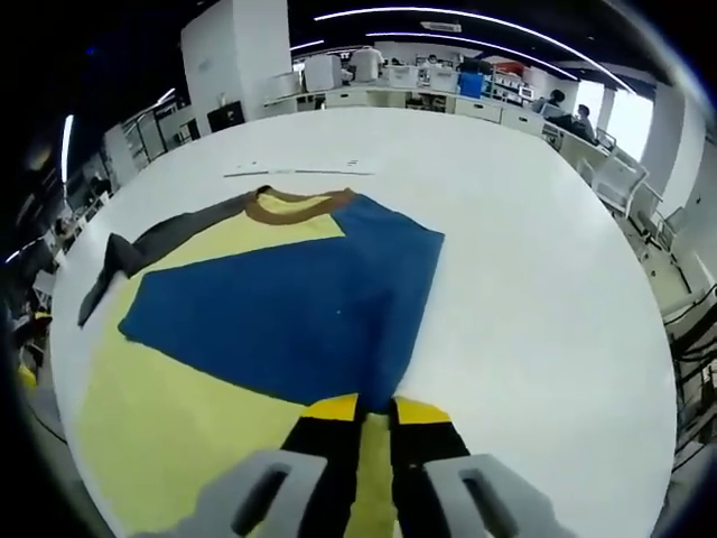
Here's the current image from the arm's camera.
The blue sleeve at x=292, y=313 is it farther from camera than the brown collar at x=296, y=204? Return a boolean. False
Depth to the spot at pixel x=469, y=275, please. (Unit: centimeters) About 17.2 cm.
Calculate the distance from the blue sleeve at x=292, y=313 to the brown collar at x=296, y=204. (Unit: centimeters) About 14.4 cm.
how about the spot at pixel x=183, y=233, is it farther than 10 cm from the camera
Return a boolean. True
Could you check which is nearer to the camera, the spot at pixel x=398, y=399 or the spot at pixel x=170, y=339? The spot at pixel x=398, y=399.
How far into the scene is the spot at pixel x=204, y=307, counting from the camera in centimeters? About 15.7 cm.
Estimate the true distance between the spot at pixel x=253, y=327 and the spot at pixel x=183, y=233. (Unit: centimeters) About 21.1 cm.
